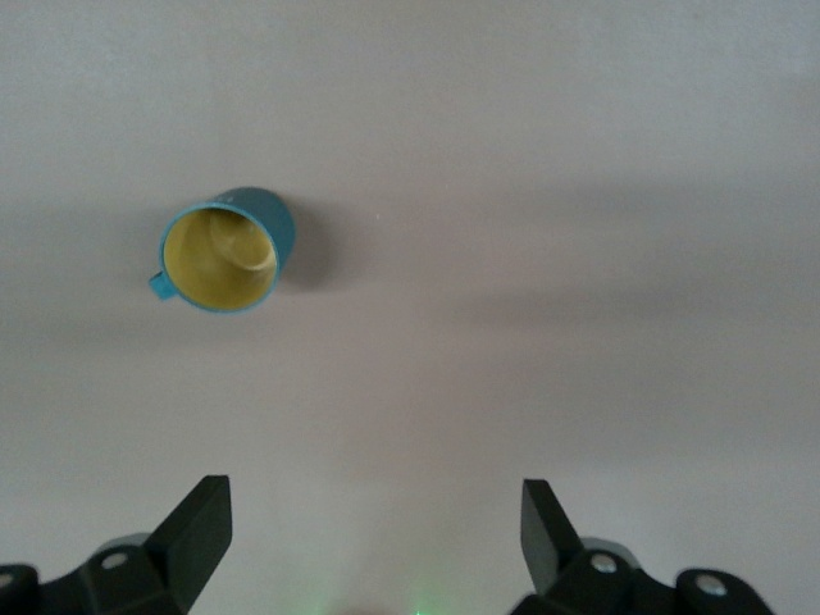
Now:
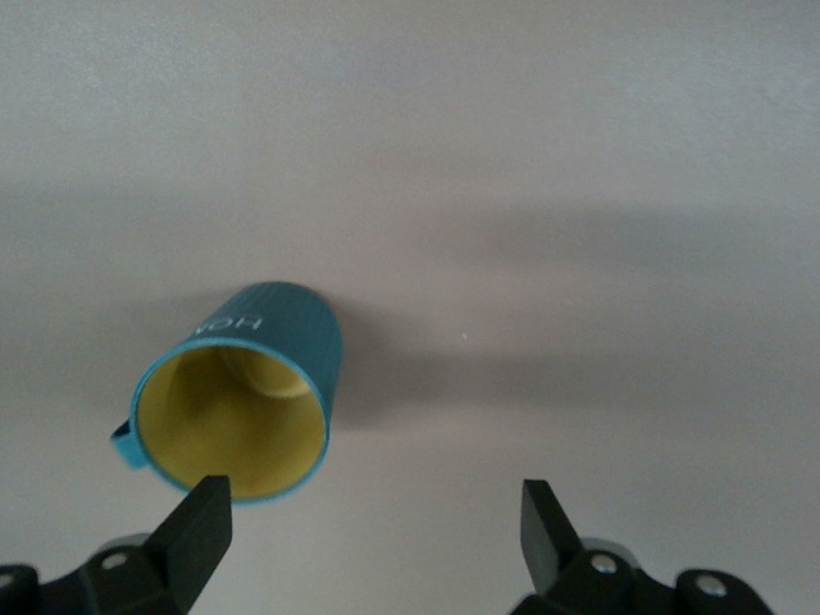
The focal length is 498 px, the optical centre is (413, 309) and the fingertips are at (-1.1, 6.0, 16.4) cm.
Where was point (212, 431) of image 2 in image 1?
[211, 277]
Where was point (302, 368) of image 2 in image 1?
[269, 233]
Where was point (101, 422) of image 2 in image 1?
[130, 288]
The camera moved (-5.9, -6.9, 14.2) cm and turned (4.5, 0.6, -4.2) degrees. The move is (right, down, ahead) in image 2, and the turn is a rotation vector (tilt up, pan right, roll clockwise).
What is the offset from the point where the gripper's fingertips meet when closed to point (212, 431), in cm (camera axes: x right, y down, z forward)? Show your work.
Match in image 1: (211, 277)
Lens distortion: small
Corrected for the turn = (211, 277) rotated by (-4.5, -0.6, 4.2) degrees = (207, 301)
Shift in y = 301 − 431 = -130 px
Pixels from centre = 301 − 309 = -8 px
Depth = (focal length × move down − pixels from centre × move ahead) / shift = (498 × (-6.9) − (-8) × 14.2) / (-130) = (-3436.2 − (-113.6)) / (-130) = -3322.6 / (-130) = 25.6 cm
Right of the camera = (x − centre x) × depth / focal length = (212 − 413) × 25.6 / 498 = -10.3 cm
Down from the camera = (y − centre y) × depth / focal length = (431 − 309) × 25.6 / 498 = 6.3 cm
Offset = (right, down, depth) − fingertips = (-10.3, 6.3, 25.6) − (-1.1, 6.0, 16.4) = (-9.2, 0.3, 9.2) cm
Is that point where the fingertips would close? no
